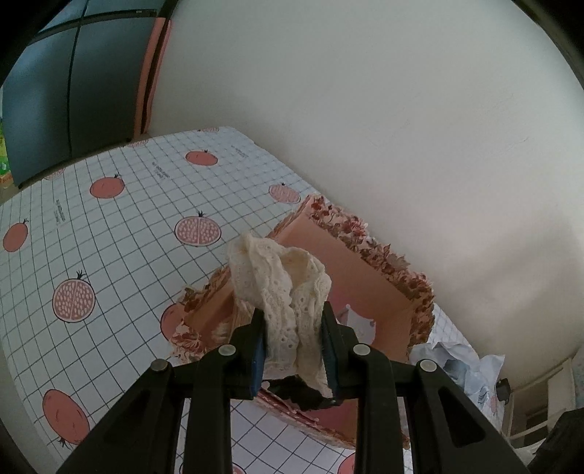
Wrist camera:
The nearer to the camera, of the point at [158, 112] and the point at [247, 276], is the point at [247, 276].
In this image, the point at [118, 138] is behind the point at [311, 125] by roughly 39.4 centimetres.
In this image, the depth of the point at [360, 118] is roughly 44.3 centimetres.
